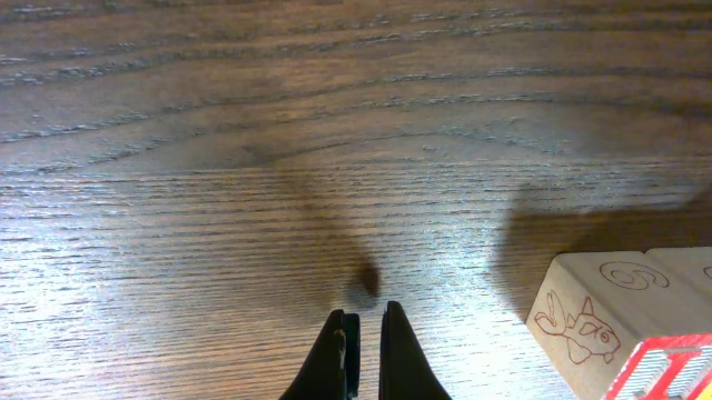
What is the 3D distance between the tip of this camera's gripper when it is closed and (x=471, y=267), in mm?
36

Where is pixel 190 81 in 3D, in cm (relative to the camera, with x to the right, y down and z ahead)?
(-3.1, -2.2, 6.8)

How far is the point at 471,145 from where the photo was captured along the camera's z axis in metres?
0.082

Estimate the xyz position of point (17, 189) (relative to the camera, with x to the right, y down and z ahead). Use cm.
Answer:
(-6.9, -0.2, 7.2)

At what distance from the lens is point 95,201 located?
0.076 m

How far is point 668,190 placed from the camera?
0.098 meters

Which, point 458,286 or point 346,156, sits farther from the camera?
point 458,286

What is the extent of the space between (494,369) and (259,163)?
0.352ft

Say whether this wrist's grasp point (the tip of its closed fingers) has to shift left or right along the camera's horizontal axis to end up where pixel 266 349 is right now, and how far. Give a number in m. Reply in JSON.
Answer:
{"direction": "left", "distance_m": 0.025}

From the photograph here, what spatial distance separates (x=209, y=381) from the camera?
0.351 ft

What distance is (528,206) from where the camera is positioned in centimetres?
9.3

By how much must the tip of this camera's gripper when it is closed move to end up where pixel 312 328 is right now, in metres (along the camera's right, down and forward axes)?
(-0.012, 0.003, 0.008)

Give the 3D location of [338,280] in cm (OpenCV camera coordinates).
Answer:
(-0.5, 2.1, 9.6)

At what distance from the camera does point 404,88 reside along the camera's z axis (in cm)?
7.4

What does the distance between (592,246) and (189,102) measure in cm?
11.1

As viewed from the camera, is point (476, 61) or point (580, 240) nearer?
point (476, 61)

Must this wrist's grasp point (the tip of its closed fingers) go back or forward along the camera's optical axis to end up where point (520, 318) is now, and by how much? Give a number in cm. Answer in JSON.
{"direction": "forward", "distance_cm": 1.9}

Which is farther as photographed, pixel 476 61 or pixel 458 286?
pixel 458 286

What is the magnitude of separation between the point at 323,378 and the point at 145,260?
0.052 meters

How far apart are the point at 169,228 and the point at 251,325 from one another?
3.6 centimetres

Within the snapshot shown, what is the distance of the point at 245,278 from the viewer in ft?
0.298

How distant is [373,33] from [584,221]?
0.076 metres

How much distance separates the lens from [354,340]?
0.092 m

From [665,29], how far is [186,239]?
11.5 cm

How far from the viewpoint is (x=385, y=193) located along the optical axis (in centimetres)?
8.6
